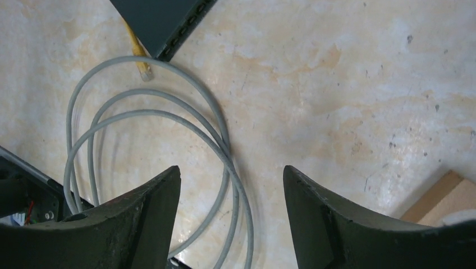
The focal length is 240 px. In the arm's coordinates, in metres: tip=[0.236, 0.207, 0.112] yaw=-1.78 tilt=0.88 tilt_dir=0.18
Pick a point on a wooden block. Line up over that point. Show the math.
Wooden block: pixel (448, 198)
Spot straight below the gripper: (275, 150)
Error right in the picture ~ 0.131 m
Error up in the picture ~ -0.024 m
Picture right, in the arm's axes = (cos(yaw), sin(yaw)) = (cos(-1.78), sin(-1.78)) = (-0.208, -0.978)
Picture up, in the arm's axes = (-sin(yaw), cos(yaw)) = (0.978, -0.208)
Move = error right * picture right + error up * picture up = 0.131 * (-0.208, -0.978) + (-0.024) * (0.978, -0.208) = (-0.051, -0.123) m
Target = tip + move = (0.236, 0.207) + (-0.051, -0.123) = (0.185, 0.084) m
Distance to move = sqrt((-0.051)**2 + (-0.123)**2) = 0.133 m
Already lined up (within 0.02 m)? 0.133 >= 0.02, so no
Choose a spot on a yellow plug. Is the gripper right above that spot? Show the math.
Yellow plug: pixel (137, 50)
Spot straight below the gripper: (275, 150)
Error right in the picture ~ -0.165 m
Error up in the picture ~ 0.111 m
Picture right, in the arm's axes = (cos(yaw), sin(yaw)) = (cos(-1.78), sin(-1.78)) = (-0.208, -0.978)
Picture up, in the arm's axes = (-sin(yaw), cos(yaw)) = (0.978, -0.208)
Move = error right * picture right + error up * picture up = -0.165 * (-0.208, -0.978) + 0.111 * (0.978, -0.208) = (0.143, 0.138) m
Target = tip + move = (0.236, 0.207) + (0.143, 0.138) = (0.379, 0.345) m
Distance to move = sqrt(0.143**2 + 0.138**2) = 0.199 m
Lined up (within 0.02 m)? 0.199 >= 0.02, so no
